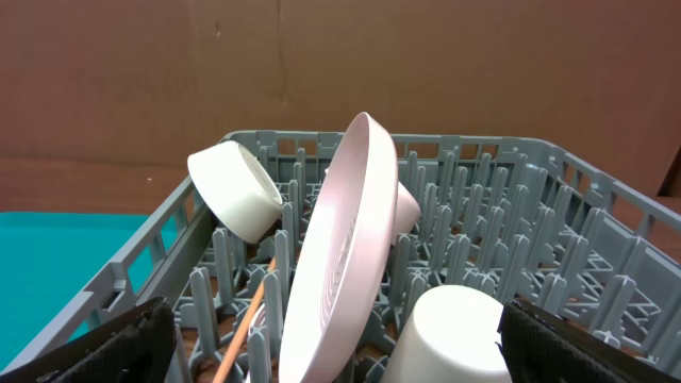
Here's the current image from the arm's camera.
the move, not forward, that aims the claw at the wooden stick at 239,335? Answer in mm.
It needs 73mm to the left and 133mm down.
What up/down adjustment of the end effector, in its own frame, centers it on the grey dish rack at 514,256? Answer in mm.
Move 105mm down.
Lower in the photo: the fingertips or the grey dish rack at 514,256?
In the photo, the fingertips appear lower than the grey dish rack at 514,256.
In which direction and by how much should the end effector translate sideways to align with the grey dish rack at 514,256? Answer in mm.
About 152mm to the right, I think.
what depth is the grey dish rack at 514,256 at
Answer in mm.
Somewhere near 298mm.
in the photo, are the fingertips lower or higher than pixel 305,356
In the photo, the fingertips appear higher than pixel 305,356.
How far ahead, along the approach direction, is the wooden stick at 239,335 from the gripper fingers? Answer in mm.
Roughly 115mm.
